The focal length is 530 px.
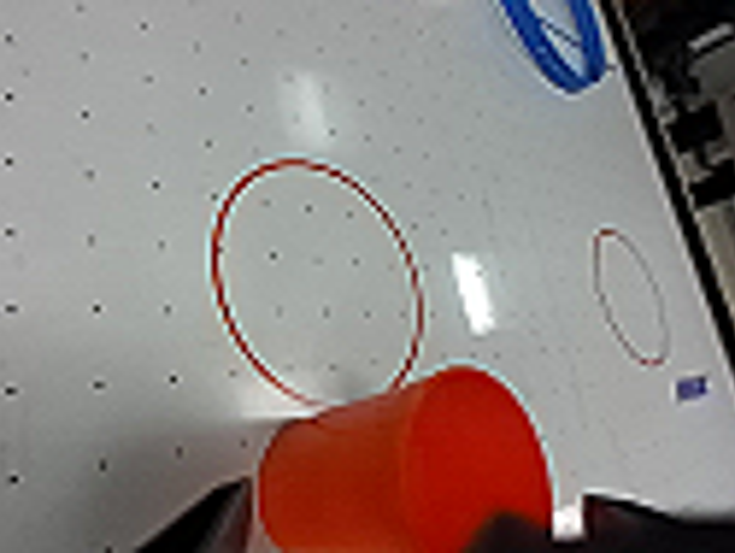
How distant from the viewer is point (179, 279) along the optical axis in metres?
0.201

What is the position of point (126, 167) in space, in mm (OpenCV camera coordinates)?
(-93, -42, 200)

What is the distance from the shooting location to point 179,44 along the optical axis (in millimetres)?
235

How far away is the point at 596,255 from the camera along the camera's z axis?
45.5 cm

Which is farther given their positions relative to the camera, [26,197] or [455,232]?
[455,232]

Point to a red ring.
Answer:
(314, 279)

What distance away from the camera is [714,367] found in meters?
0.554

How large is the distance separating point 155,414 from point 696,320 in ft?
1.830

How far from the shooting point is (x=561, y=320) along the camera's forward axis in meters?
0.385

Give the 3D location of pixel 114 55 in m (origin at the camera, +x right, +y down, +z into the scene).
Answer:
(-0.103, -0.090, 0.211)

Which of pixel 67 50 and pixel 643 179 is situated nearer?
pixel 67 50

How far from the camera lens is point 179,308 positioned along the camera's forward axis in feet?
0.647

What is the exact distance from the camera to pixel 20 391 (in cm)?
15.5

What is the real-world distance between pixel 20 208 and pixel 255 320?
0.094 m

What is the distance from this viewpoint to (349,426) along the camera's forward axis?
169 millimetres

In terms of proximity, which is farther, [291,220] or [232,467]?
[291,220]

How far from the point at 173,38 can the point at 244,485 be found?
0.201 m

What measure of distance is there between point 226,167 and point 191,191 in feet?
0.075
